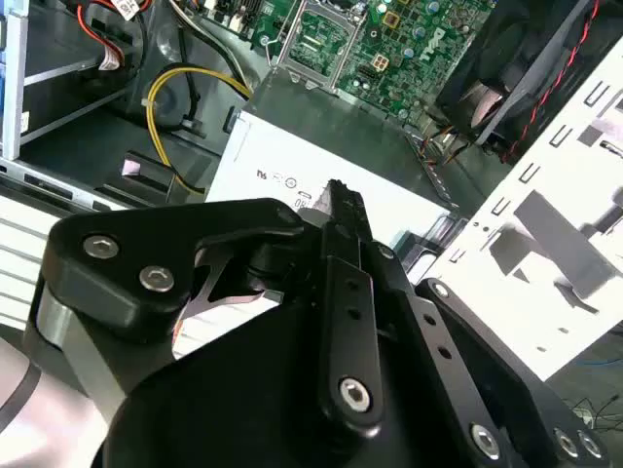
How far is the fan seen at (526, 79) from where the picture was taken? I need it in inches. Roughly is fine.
7in
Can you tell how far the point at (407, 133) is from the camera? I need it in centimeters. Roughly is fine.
35cm
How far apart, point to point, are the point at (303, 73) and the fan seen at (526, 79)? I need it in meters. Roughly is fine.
0.18m
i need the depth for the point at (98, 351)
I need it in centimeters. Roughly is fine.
7cm
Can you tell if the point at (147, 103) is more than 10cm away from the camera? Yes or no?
Yes
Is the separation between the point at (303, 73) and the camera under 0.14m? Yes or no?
No
